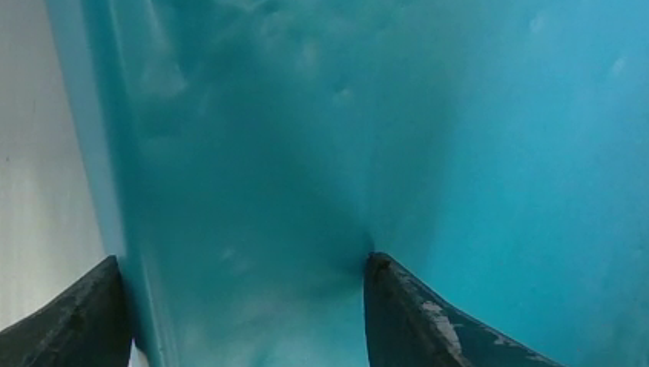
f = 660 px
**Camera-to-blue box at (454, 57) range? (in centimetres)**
14.4 centimetres

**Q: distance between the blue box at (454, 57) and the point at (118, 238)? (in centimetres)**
8.0 centimetres

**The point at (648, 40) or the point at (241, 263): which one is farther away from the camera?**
The point at (648, 40)

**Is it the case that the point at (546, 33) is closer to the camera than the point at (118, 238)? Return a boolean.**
False

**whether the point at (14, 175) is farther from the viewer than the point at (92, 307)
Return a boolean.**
True

